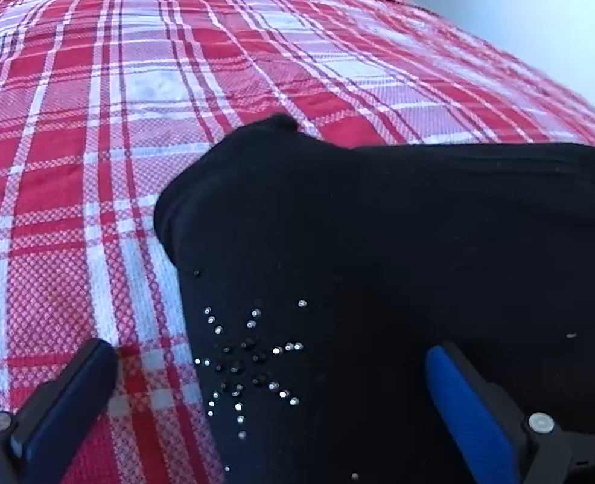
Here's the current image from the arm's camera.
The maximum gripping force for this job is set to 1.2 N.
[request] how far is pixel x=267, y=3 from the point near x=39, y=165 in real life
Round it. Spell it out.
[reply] Forty-two centimetres.
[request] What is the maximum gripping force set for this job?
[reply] The maximum gripping force is set to 1.2 N.
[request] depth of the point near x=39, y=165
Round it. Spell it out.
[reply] Fifteen centimetres.
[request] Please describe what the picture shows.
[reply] A black fabric item decorated with small shiny studs lies on a red-and-white plaid cloth, with two gripper fingers visible at the lower left and lower right.
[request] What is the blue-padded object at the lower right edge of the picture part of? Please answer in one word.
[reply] Gripper
